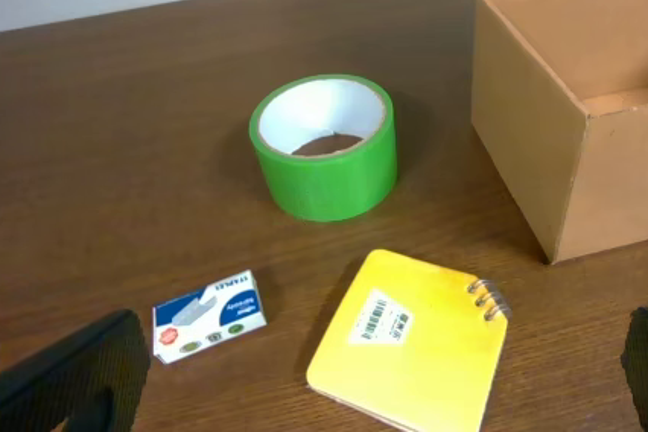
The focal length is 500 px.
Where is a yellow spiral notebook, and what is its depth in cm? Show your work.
Location: (406, 358)
Edge pixels: (332, 322), (495, 368)
Span in the image = √((495 - 332)² + (368 - 322)²) = 169 px
Real span ≈ 7.9 cm
Depth = focal length · real span / span in the image = 500 · 7.9 / 169 = 23.4 cm
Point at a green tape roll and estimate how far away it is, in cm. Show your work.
Location: (332, 186)
Edge pixels: (255, 152), (395, 143)
Span in the image = √((395 - 255)² + (152 - 143)²) = 140 px
Real span ≈ 8.2 cm
Depth = focal length · real span / span in the image = 500 · 8.2 / 140 = 29.3 cm
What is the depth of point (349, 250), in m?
0.29
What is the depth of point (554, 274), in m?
0.27
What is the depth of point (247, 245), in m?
0.30
